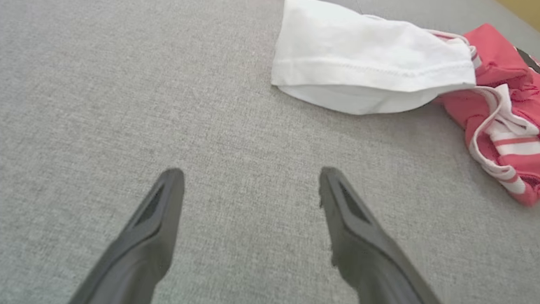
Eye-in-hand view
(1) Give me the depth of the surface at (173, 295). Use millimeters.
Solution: 130
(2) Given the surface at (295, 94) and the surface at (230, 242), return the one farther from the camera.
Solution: surface at (295, 94)
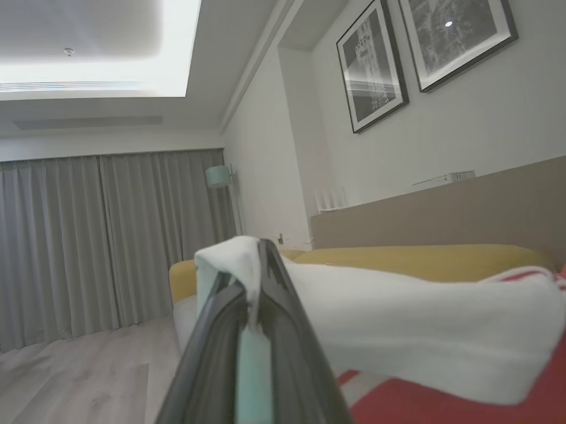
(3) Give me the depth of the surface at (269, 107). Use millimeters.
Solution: 2373
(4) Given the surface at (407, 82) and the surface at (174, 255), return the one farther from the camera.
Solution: surface at (174, 255)
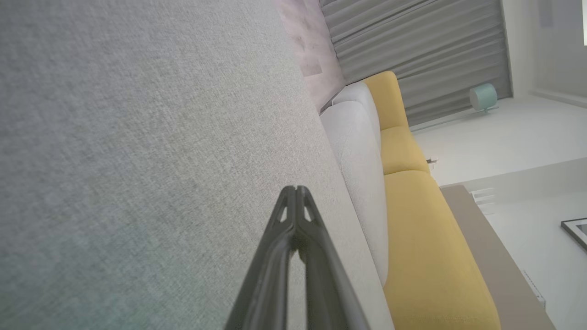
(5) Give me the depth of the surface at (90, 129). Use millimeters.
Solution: 97
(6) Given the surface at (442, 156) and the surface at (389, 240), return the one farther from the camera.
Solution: surface at (442, 156)
